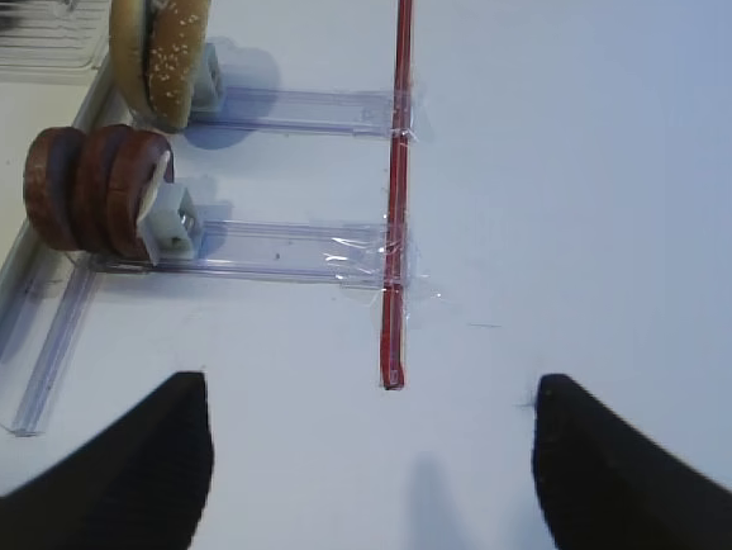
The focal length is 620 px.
Operator: does point (673, 368) sit further than 550 millimeters away from the lens
Robot: No
Operator: how far is it the patties at (93, 188) to point (654, 312)
[mm] Roughly is fine. Digits only.
Robot: 281
Operator: What's the distance from my viewpoint to the patties at (93, 188), in mm? Roughly is fine. Digits only.
Robot: 281
